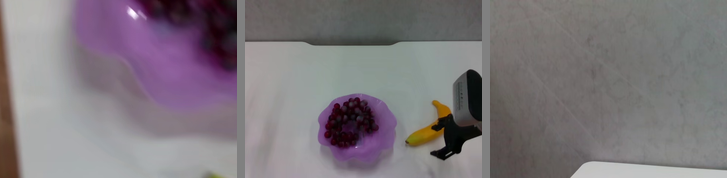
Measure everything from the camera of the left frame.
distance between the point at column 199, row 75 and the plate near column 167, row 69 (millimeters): 26
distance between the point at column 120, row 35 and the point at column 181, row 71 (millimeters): 60
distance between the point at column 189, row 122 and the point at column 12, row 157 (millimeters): 875
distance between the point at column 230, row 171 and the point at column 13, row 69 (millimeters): 187
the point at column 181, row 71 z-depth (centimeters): 33
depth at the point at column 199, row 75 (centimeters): 33
